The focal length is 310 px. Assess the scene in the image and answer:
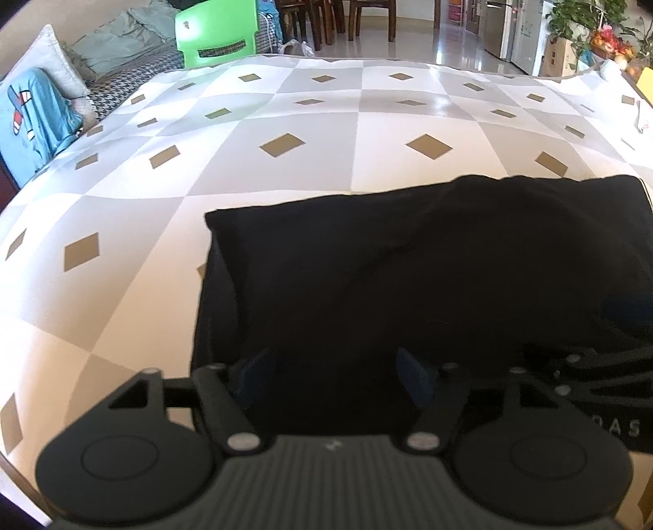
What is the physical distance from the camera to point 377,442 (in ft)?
0.20

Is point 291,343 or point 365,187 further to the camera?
point 365,187

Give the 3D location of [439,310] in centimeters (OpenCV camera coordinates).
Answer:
(6.4, 1.8, 17.7)

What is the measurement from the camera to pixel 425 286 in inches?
7.36

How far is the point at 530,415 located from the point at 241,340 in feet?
0.51

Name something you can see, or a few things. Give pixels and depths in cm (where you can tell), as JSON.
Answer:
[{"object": "black garment", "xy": [408, 265], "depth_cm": 19.7}, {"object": "fridge", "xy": [509, 29]}, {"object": "blue garment", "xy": [32, 122]}, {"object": "checked cloth", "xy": [244, 162], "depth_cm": 31.6}, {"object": "green plastic chair", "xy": [216, 30]}]

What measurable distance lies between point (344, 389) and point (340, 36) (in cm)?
305.8

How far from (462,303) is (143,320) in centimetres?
22.1

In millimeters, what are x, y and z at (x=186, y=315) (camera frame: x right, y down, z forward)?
(-104, 24, 199)

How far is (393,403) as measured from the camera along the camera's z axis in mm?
151

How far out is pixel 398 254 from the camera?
0.666ft

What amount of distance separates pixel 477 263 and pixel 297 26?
11.219 feet

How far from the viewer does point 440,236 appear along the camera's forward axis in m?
0.21

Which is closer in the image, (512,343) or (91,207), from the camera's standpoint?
(512,343)

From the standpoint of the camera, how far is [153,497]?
1.57 inches

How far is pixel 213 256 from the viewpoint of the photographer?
0.693 ft

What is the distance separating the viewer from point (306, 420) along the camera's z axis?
14.8 centimetres

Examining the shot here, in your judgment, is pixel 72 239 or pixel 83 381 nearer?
pixel 83 381
